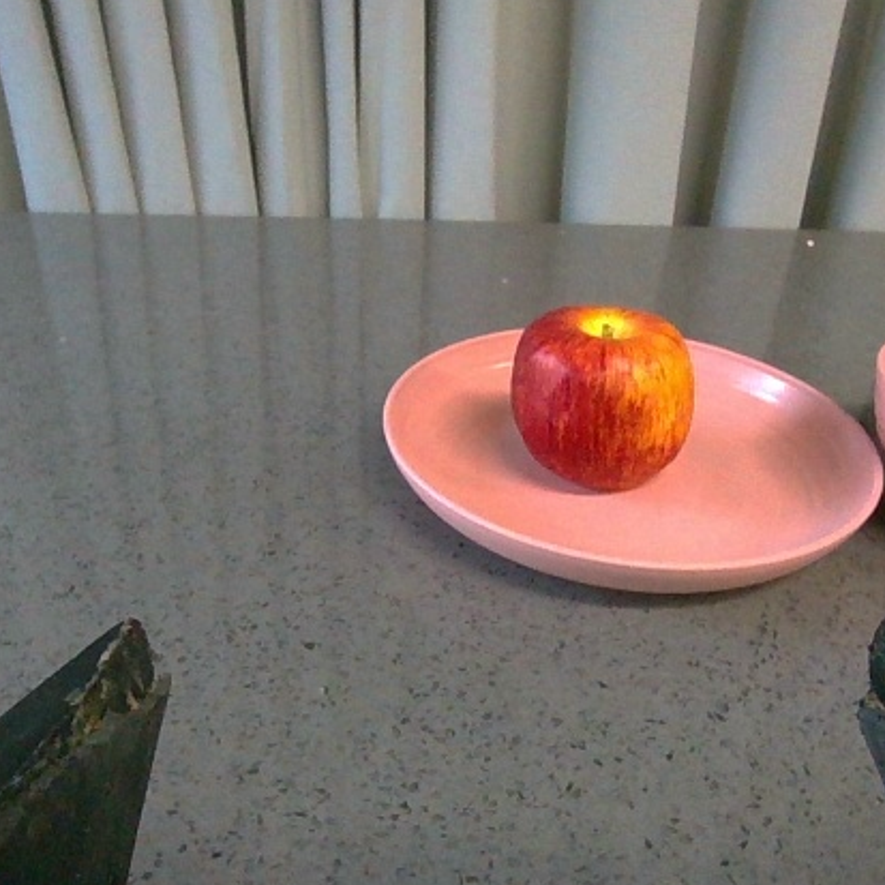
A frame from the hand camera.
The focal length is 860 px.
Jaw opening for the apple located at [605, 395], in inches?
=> Best guess: 2.7 in.
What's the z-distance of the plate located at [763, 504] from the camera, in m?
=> I'd estimate 0.333 m.
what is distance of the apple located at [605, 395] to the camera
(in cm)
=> Depth: 30.9 cm.
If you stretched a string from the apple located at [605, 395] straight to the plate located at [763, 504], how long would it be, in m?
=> My estimate is 0.082 m.
